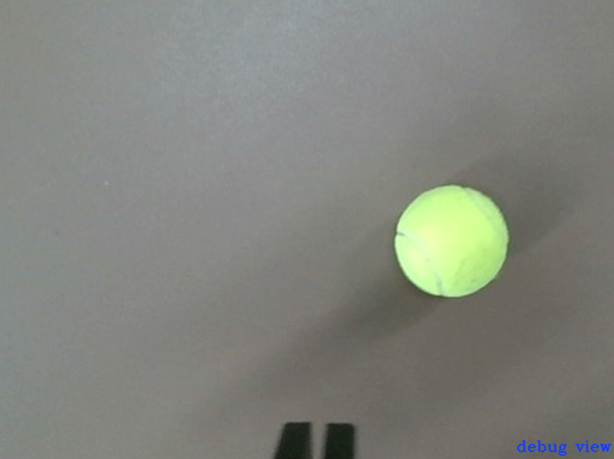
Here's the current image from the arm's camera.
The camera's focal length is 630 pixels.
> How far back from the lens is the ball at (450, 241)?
Approx. 34.5 cm.
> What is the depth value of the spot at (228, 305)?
Approx. 41.0 cm.
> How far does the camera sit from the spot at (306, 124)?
Approx. 38.6 cm.
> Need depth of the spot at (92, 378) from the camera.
Approx. 42.5 cm.
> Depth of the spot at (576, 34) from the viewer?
Approx. 36.6 cm.
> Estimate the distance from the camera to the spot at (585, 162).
Approx. 37.9 cm.
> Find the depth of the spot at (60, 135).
Approx. 39.7 cm.
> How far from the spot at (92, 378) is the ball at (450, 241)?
Approx. 25.4 cm.
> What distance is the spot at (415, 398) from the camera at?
Approx. 41.4 cm.
